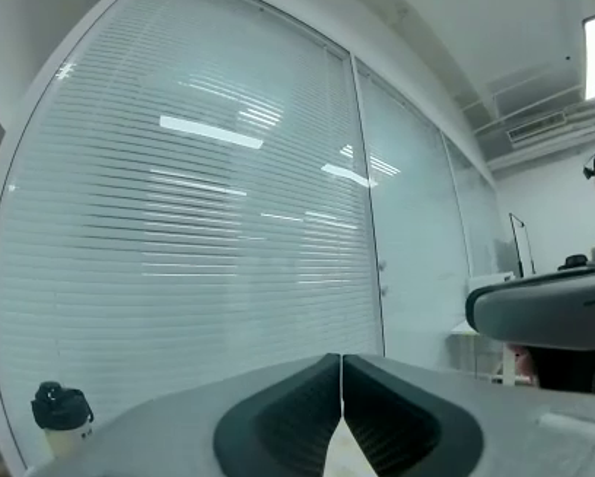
Is pixel <483, 226> further away from the camera than pixel <378, 327>? Answer yes or no. -> Yes.
Is pixel <429, 222> further away from the camera than pixel <340, 187>? Answer yes or no. -> Yes.
Is pixel <422, 63> further away from the camera than pixel <477, 149>? Answer yes or no. -> No.
